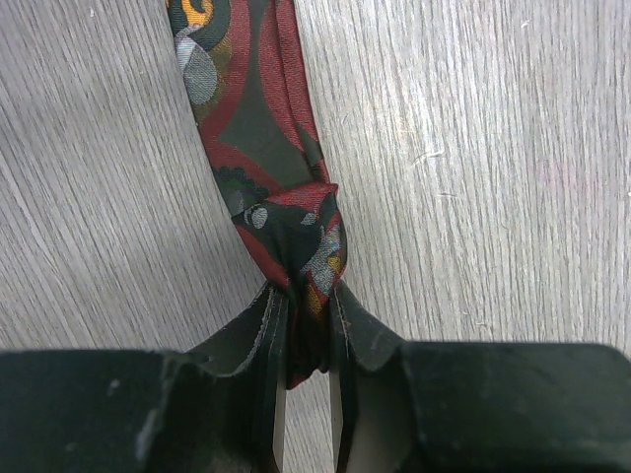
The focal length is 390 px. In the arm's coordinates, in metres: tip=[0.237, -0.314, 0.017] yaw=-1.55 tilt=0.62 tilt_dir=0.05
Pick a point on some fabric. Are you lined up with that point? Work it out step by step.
Fabric: at (238, 46)
Where the gripper would land if it went straight down: (307, 286)
Offset right in the picture: about -0.021 m
Offset up in the picture: about 0.082 m
Picture right, in the arm's axes = (cos(yaw), sin(yaw)) = (cos(-1.55), sin(-1.55)) = (0.021, -1.000)
Picture up, in the arm's axes = (-sin(yaw), cos(yaw)) = (1.000, 0.021)
Move = offset right * picture right + offset up * picture up = -0.021 * (0.021, -1.000) + 0.082 * (1.000, 0.021) = (0.082, 0.023) m
New position = tip + move = (0.237, -0.314) + (0.082, 0.023) = (0.319, -0.291) m
Distance to move = sqrt(0.082^2 + 0.023^2) = 0.085 m
Lined up (within 0.02 m)? 0.085 >= 0.02, so no
